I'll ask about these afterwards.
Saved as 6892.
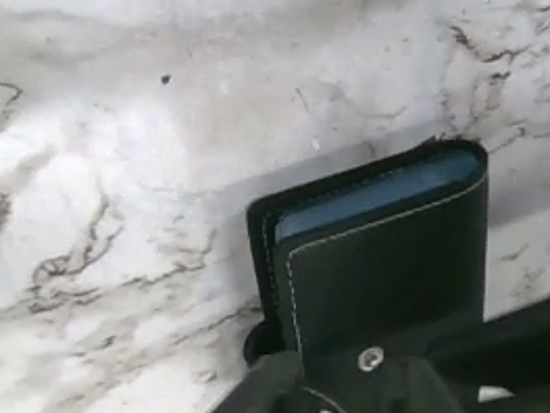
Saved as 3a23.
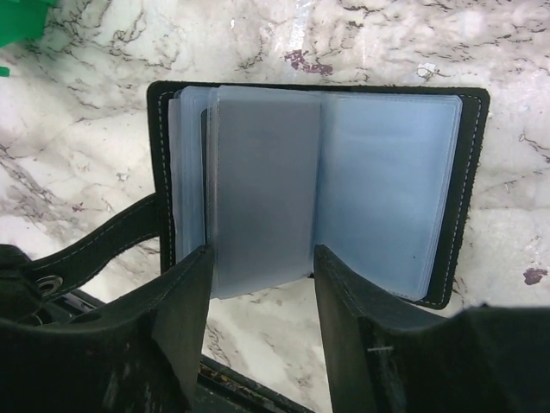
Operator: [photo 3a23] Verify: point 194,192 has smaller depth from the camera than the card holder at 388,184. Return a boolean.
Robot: true
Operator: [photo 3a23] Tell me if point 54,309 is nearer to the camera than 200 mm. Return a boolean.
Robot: false
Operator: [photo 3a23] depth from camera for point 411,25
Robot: I'd estimate 145 mm.
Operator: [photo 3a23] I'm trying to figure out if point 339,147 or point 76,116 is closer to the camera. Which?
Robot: Point 339,147 is the nearer one.
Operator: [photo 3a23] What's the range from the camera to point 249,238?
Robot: It's about 149 mm away.
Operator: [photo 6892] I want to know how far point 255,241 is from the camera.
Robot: Close to 235 mm.
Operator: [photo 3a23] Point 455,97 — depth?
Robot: 141 mm, roughly.
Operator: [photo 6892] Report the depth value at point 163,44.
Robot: The depth is 202 mm.
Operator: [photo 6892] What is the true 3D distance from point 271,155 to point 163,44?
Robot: 43 mm
